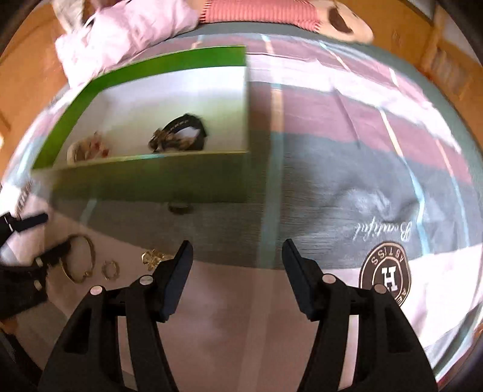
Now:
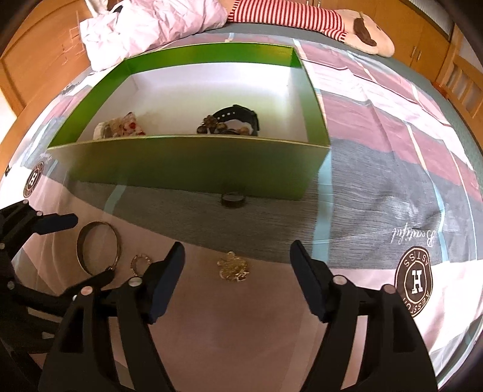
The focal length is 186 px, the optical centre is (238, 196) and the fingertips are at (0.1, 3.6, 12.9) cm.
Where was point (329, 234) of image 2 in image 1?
[276, 235]
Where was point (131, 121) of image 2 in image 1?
[96, 142]
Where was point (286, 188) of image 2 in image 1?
[228, 193]
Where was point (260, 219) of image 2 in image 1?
[207, 223]
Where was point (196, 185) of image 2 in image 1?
[150, 196]
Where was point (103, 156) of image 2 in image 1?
[75, 176]
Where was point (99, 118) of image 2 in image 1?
[73, 137]
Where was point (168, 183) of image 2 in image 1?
[127, 196]
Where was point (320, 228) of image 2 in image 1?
[266, 229]
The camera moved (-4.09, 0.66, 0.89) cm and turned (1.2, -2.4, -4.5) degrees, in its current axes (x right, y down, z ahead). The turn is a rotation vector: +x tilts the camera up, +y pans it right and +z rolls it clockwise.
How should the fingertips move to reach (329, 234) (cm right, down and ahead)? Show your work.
Match in image 1: (276, 235)
Lens distortion: too large to triangulate
Estimated depth ≈ 14.4 cm
Right of the camera ≈ 7.8 cm
Down from the camera ≈ 3.3 cm
From the fingertips = (right, down, depth) − fingertips = (7.8, 3.3, 14.4) − (0.1, 3.6, 12.9) = (7.7, -0.3, 1.5) cm
If I closed now, would that point be between the fingertips? no
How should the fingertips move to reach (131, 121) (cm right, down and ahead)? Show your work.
Match in image 1: (96, 142)
Lens distortion: too large to triangulate
Estimated depth ≈ 17.3 cm
Right of the camera ≈ -12.1 cm
Down from the camera ≈ -8.5 cm
From the fingertips = (right, down, depth) − fingertips = (-12.1, -8.5, 17.3) − (0.1, 3.6, 12.9) = (-12.2, -12.1, 4.4) cm
If I closed now, would that point be between the fingertips? no
